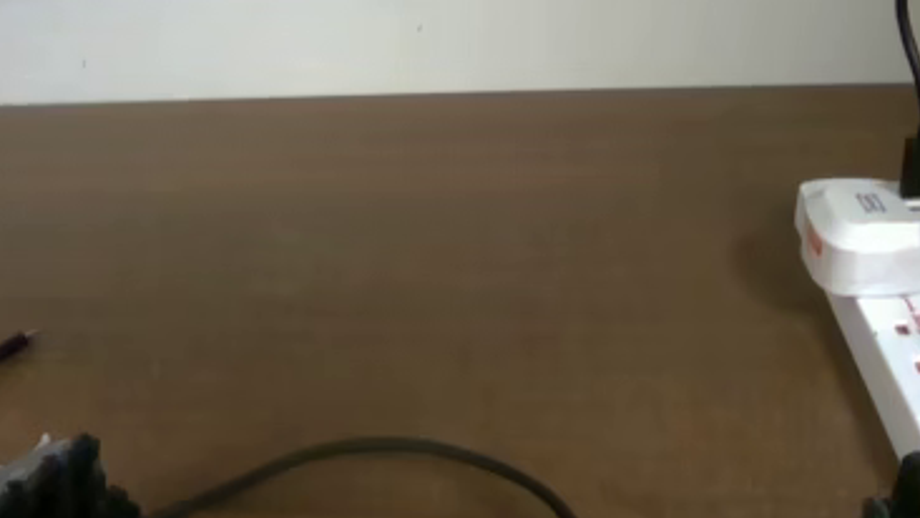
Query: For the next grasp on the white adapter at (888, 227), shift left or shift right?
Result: right
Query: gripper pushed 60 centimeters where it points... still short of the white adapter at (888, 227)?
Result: no
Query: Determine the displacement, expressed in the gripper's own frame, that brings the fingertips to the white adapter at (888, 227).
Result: right by 16.0 centimeters, down by 8.6 centimeters, forward by 23.2 centimeters
